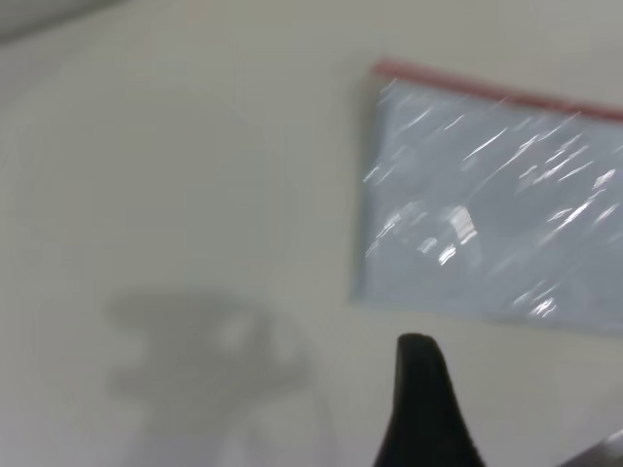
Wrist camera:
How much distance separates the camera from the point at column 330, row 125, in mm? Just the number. 582
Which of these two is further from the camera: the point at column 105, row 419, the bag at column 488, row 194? bag at column 488, row 194
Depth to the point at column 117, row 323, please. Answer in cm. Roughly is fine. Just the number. 53
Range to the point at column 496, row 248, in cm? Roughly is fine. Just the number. 59
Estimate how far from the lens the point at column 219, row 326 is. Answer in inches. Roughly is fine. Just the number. 21
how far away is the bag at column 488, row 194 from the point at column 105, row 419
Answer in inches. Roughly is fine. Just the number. 16
